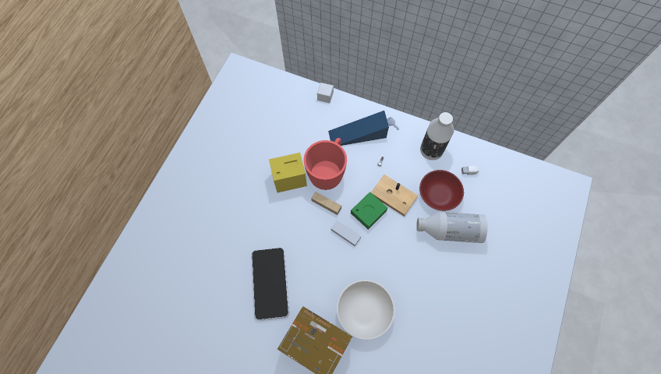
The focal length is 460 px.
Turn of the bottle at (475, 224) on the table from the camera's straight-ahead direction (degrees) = 86
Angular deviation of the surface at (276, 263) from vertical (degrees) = 90
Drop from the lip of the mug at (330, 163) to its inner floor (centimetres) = 8.3
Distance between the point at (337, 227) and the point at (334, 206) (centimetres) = 5.2
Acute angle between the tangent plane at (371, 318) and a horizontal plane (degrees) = 0
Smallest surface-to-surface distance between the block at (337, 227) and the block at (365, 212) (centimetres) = 2.6
